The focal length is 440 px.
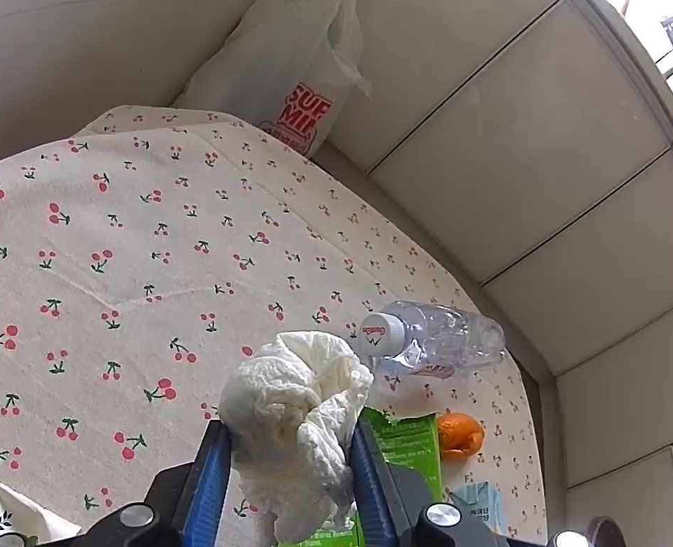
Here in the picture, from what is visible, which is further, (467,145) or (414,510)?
(467,145)

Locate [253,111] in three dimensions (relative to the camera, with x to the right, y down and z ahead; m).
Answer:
(-0.136, -0.283, 0.710)

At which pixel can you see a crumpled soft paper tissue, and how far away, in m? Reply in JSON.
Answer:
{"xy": [297, 418], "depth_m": 0.105}

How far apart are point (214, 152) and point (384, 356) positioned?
0.219 m

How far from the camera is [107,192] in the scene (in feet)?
0.837

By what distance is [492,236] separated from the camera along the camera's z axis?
988 millimetres

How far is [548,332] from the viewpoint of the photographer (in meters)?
1.085

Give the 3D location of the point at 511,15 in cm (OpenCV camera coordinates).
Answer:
(35.5, -51.5, 70.1)

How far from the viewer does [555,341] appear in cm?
109.7

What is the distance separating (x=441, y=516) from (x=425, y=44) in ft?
2.907

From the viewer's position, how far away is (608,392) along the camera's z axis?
953mm

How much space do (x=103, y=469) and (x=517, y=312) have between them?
1095 millimetres

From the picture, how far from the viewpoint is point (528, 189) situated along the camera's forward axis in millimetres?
896

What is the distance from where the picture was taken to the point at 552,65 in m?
0.734

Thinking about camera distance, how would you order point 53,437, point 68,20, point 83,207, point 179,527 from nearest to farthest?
point 179,527
point 53,437
point 83,207
point 68,20

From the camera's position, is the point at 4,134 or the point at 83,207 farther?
the point at 4,134

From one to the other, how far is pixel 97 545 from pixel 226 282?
0.227 metres

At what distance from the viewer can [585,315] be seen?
102.3 cm
